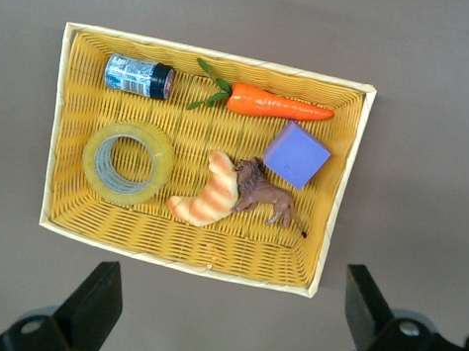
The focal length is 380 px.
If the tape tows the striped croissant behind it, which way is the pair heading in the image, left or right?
Left.
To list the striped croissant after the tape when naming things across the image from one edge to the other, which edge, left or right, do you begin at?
Left.
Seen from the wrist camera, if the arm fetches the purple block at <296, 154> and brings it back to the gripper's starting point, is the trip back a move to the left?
Yes.
